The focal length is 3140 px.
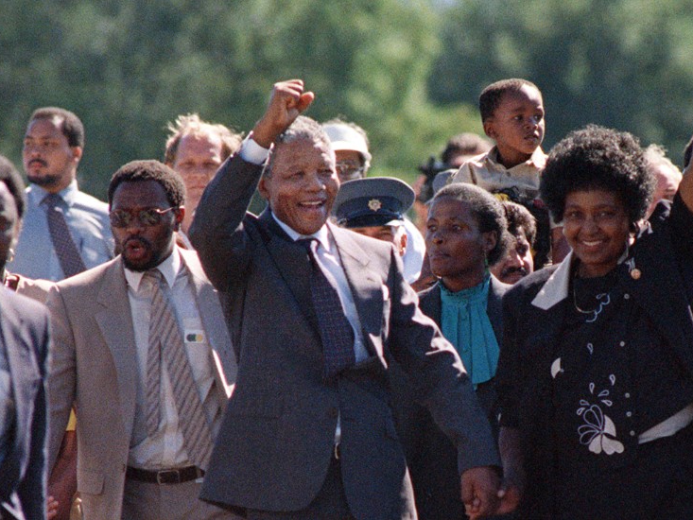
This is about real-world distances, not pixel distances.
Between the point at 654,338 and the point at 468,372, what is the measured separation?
334 centimetres

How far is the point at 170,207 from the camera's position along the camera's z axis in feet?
48.7

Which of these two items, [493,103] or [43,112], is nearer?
[493,103]

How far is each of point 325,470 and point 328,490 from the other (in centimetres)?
15

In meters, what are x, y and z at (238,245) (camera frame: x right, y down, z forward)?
(-0.43, -0.06, 12.44)

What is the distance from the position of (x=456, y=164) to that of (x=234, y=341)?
11926mm

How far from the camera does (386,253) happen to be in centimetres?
1332

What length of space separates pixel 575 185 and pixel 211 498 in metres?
1.88

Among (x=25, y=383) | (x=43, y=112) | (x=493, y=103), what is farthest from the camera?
(x=43, y=112)

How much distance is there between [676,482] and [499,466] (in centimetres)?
104

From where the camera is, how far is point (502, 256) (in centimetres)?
1595

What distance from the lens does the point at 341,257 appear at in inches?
511

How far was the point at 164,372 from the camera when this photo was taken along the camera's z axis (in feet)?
46.5

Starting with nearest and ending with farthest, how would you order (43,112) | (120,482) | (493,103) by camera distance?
(120,482) → (493,103) → (43,112)

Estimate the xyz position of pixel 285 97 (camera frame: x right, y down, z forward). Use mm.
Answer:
(-233, -615, 11913)

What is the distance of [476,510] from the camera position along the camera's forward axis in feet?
40.4

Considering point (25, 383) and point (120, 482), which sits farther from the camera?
point (120, 482)

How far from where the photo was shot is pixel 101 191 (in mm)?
74659

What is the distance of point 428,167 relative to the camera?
82.5 ft

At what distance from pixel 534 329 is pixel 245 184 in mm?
1299

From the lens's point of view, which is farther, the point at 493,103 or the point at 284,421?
the point at 493,103

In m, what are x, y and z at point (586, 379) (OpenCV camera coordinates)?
(0.91, 0.45, 11.93)

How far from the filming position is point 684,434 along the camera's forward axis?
1170 centimetres
